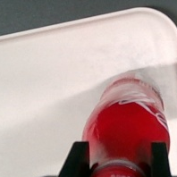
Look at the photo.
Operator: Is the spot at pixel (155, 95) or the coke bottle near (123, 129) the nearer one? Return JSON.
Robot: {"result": "coke bottle near (123, 129)"}
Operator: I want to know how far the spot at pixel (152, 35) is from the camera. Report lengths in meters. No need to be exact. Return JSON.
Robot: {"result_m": 0.30}
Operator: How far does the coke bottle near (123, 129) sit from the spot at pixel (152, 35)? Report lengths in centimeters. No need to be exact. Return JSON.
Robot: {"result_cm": 15}
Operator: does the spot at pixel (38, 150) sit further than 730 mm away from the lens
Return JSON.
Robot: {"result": false}
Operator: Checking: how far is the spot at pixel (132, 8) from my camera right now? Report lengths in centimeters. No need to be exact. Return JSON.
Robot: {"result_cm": 29}
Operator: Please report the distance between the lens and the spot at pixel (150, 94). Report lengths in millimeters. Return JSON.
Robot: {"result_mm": 234}
